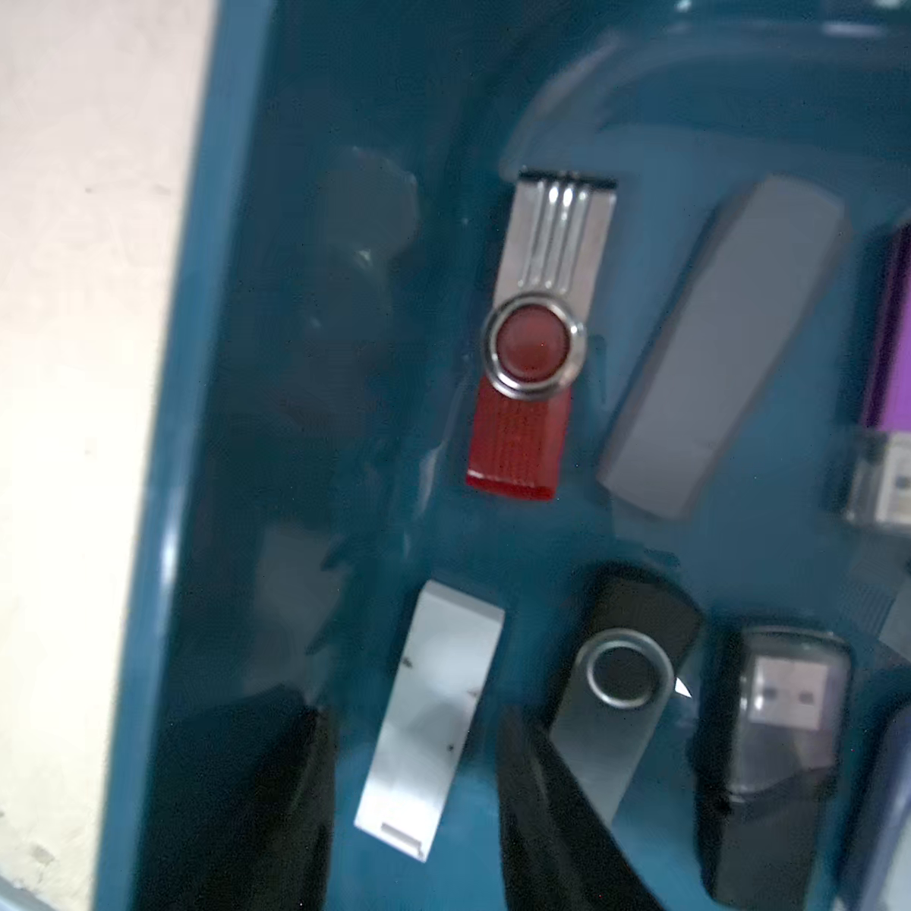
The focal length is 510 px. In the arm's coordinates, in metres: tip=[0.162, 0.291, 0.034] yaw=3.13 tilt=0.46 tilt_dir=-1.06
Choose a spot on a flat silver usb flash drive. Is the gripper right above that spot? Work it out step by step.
Flat silver usb flash drive: at (433, 717)
Where the gripper would land: (436, 702)
Offset right in the picture ≈ -0.001 m
Offset up in the picture ≈ -0.003 m
Picture right, in the arm's axes = (cos(yaw), sin(yaw)) = (cos(3.13), sin(3.13)) = (-1.000, 0.012)
Picture up, in the arm's axes = (-sin(yaw), cos(yaw)) = (-0.012, -1.000)
Move = offset right × picture right + offset up × picture up = -0.001 × (-1.000, 0.012) + (-0.003) × (-0.012, -1.000) = (0.001, 0.003) m
Goal = tip + move = (0.162, 0.291) + (0.001, 0.003) = (0.163, 0.294) m
Distance to move = √(0.001² + 0.003²) = 0.003 m
Lined up (within 0.02 m)? 0.003 < 0.02, so yes
